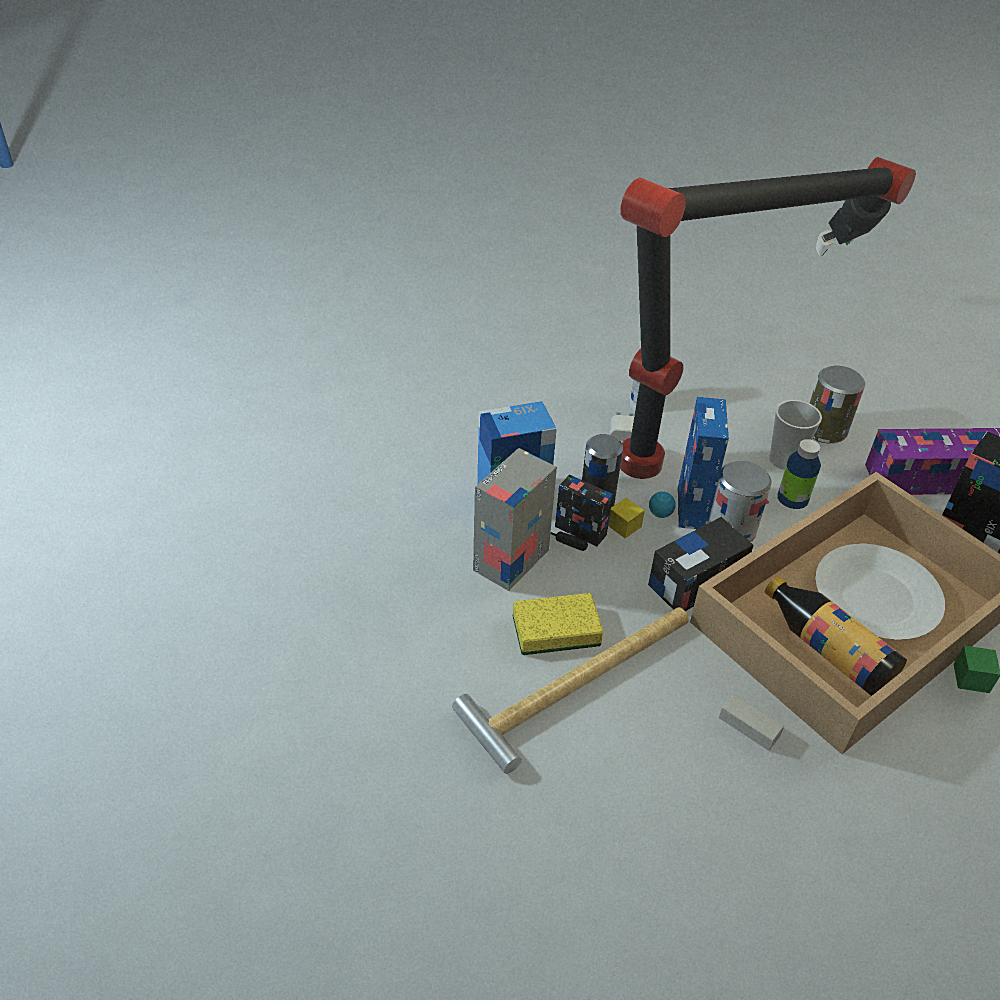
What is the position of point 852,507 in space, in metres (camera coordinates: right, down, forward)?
(0.522, 0.011, 1.506)

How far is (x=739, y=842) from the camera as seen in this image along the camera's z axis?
1.163 m

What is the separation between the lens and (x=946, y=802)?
3.965ft

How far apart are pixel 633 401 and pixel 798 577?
1.413ft

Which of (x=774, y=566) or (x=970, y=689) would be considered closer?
(x=970, y=689)

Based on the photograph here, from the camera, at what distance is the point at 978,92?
277.0 cm

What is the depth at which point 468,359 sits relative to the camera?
71.36 inches

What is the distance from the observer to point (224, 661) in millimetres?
1321

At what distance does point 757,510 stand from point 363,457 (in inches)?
24.11

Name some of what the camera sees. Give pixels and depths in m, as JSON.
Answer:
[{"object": "ball", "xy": [662, 504], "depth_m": 1.511}, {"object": "hammer", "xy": [556, 691], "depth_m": 1.276}]

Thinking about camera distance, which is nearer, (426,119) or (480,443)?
(480,443)

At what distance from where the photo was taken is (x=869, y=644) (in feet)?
4.236

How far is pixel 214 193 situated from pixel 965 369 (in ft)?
5.165

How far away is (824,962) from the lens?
106.8cm

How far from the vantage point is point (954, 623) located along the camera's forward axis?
1.405 meters

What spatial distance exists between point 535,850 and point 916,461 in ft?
2.773

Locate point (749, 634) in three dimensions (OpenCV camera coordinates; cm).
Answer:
(31.9, 17.2, 129.9)

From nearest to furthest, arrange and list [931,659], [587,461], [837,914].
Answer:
1. [837,914]
2. [931,659]
3. [587,461]
